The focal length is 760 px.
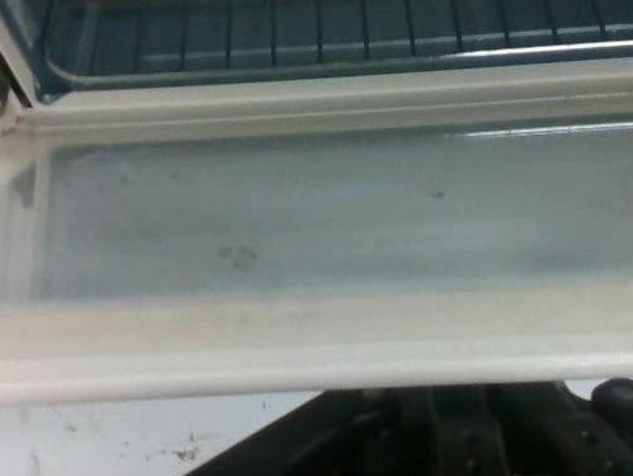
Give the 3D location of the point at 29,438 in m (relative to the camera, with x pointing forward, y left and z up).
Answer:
(0.324, 0.118, -0.082)

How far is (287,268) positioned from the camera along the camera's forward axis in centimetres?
35.6

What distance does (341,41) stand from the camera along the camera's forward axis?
1.384ft

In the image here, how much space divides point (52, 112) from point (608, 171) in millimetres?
273

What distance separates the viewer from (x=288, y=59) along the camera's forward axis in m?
0.42

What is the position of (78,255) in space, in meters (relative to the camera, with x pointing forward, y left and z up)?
(0.369, 0.113, -0.008)

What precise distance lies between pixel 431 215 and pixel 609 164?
0.09 meters

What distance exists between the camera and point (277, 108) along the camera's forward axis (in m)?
0.38

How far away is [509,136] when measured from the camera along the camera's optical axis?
1.255 ft

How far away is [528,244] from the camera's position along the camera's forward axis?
0.35 meters

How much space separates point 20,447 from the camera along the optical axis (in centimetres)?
32.2

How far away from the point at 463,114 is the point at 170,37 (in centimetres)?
17.2

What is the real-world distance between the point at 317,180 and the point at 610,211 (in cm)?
13.9

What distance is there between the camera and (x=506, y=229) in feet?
1.17
